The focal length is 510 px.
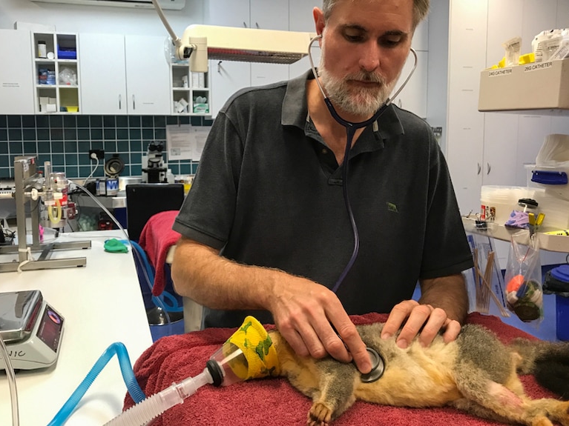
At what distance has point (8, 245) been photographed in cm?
217

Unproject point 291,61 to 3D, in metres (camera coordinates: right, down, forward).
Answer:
(0.04, -0.86, 2.87)

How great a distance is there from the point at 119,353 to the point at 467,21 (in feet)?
14.7

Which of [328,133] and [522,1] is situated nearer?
[328,133]

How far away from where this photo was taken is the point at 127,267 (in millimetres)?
2022

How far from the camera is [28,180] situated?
2.06 m

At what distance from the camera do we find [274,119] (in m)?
1.20

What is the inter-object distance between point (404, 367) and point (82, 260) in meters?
1.56

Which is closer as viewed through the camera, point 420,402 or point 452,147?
point 420,402

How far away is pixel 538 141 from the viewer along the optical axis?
4874 mm

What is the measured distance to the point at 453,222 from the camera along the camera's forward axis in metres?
1.27

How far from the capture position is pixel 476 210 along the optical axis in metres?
4.72

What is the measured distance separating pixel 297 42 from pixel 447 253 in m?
1.66

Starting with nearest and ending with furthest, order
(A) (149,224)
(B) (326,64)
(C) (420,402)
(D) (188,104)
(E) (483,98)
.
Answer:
1. (C) (420,402)
2. (B) (326,64)
3. (E) (483,98)
4. (A) (149,224)
5. (D) (188,104)

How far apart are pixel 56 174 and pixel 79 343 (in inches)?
42.5

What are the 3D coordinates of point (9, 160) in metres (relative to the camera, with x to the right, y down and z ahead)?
(-2.41, -0.46, 4.39)

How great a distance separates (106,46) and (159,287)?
2458 mm

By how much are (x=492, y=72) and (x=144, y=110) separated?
3.30 m

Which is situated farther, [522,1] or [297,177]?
[522,1]

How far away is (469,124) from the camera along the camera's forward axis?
465 centimetres

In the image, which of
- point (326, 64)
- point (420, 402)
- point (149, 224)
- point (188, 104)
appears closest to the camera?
point (420, 402)

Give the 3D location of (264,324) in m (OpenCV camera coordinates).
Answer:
(-0.04, 0.24, 1.08)

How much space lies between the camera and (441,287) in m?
1.22
